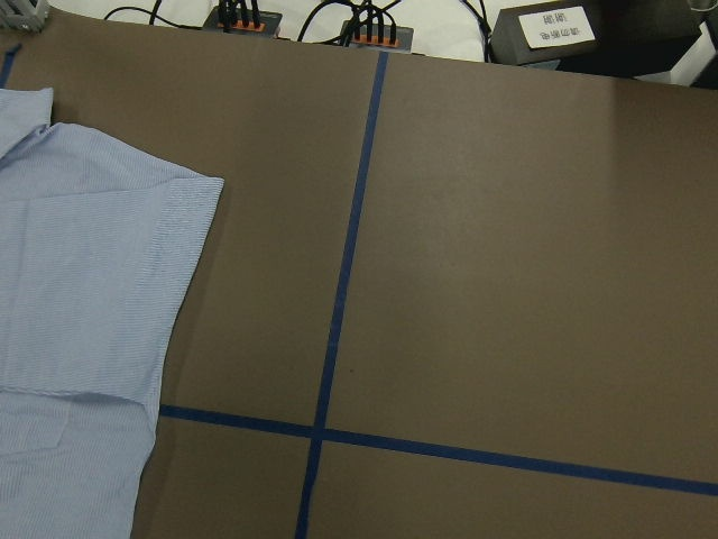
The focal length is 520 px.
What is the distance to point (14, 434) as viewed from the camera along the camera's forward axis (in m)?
0.445

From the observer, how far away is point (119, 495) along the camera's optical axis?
0.433 metres

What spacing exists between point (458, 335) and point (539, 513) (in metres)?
0.161

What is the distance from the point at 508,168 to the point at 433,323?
177 millimetres

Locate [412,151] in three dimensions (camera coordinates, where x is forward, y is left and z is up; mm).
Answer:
(527, -53, 119)

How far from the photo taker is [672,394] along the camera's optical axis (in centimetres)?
45.8

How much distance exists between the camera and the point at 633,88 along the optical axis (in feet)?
1.792

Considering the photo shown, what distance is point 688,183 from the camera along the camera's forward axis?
0.516 meters

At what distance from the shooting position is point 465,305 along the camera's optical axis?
482 millimetres

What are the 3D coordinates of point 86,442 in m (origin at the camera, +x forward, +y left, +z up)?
(0.444, 0.235, -0.150)

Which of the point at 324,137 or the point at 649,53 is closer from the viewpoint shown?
the point at 324,137

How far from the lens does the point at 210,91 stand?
0.548 m

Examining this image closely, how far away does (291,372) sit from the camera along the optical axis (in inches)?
18.31

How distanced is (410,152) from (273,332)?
0.741ft

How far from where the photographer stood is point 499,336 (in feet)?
1.553

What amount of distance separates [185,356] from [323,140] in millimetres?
250

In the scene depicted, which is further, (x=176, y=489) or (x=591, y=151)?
(x=591, y=151)

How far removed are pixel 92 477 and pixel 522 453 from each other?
1.198 feet

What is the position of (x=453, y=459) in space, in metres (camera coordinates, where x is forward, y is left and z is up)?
(0.444, -0.080, -0.164)

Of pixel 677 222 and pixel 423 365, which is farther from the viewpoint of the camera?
pixel 677 222

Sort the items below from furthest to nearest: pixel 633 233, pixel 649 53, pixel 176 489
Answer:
pixel 649 53, pixel 633 233, pixel 176 489

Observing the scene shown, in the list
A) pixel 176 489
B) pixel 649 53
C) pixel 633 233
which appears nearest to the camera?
pixel 176 489

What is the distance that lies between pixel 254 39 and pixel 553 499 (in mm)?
539
